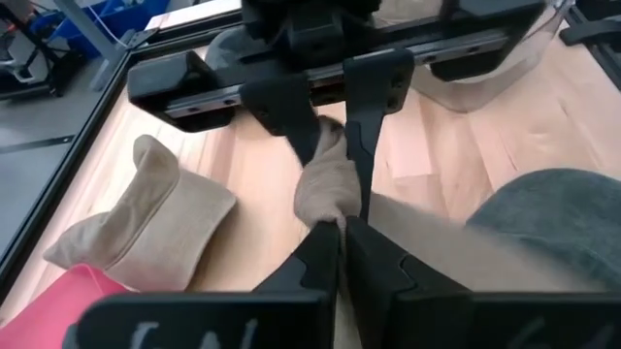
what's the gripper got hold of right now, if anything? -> Tan fabric
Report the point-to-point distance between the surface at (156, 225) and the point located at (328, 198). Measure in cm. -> 27.6 centimeters.
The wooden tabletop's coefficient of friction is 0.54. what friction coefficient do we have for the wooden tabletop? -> The wooden tabletop's coefficient of friction is 0.54.
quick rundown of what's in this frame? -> Black gripper hardware is at the top and bottom of the view, over a light wooden work surface with a black edge. Soft fabric-like items in tan, pink and dark grey-green are spread around, with a clear plastic container at the back. Some blue bins are visible off the table in the background.
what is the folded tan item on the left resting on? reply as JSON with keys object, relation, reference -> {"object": "folded tan item", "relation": "on", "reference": "wooden table"}
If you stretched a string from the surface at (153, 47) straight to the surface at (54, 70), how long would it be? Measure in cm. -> 280.2 centimeters.
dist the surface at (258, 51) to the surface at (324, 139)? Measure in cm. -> 5.2 centimeters.
